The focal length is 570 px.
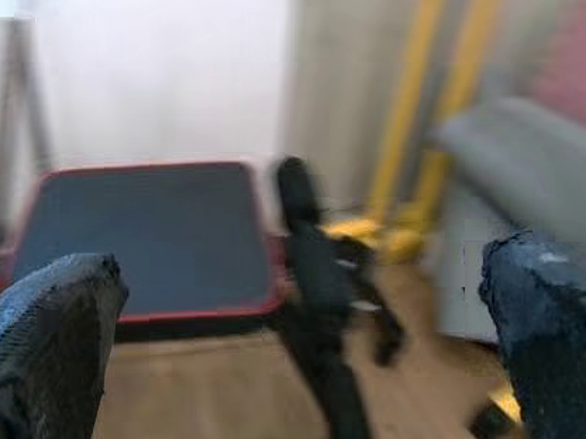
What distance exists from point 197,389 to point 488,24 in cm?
85.5

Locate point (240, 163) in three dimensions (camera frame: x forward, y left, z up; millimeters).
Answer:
(819, 77, 80)

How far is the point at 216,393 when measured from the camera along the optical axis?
1.03 meters

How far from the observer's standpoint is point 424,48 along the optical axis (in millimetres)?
1134

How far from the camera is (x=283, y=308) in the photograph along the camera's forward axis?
1.957 feet

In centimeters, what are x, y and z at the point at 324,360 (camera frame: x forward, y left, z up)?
(83.1, -4.3, -20.2)

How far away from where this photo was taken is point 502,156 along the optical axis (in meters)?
1.07

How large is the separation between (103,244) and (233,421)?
1.624ft

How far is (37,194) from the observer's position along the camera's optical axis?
707mm

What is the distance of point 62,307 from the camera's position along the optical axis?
7.8 centimetres

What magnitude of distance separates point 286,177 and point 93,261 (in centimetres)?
71.0

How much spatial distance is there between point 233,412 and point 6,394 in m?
1.00

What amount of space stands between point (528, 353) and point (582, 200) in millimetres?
1012

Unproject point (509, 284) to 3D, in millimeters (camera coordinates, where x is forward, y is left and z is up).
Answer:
(97, -35, -11)

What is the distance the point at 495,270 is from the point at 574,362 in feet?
0.08

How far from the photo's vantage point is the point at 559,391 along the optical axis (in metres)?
0.08

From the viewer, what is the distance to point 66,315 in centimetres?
7.8

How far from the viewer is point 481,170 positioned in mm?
1089
